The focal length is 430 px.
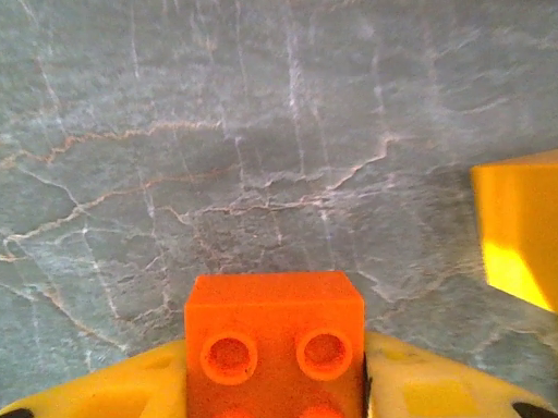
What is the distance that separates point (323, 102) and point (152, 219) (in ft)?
0.166

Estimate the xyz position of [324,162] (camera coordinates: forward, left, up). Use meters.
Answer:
(0.106, -0.011, 0.012)

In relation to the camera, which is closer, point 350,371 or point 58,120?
point 350,371

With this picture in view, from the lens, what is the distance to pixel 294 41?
103mm

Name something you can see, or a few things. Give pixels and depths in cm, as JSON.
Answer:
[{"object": "table", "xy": [261, 100], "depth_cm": 10.4}, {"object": "orange brick", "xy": [274, 318], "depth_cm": 7.5}, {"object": "yellow block", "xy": [555, 231], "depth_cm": 8.4}]

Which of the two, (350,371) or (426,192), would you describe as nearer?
(350,371)

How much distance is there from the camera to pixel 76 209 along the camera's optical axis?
10.2cm

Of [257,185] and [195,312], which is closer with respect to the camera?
[195,312]

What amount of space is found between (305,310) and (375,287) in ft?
0.133

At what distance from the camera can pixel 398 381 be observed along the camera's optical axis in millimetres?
70

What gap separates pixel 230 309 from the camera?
7.5 cm

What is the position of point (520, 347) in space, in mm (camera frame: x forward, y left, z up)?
(116, -65, -37)

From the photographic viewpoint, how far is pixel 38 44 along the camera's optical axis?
0.098m

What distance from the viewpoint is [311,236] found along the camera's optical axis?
10.8cm

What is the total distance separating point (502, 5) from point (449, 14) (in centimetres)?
1.4

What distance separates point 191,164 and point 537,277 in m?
0.082

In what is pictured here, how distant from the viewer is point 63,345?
10.4 cm

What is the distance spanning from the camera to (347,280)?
0.089m
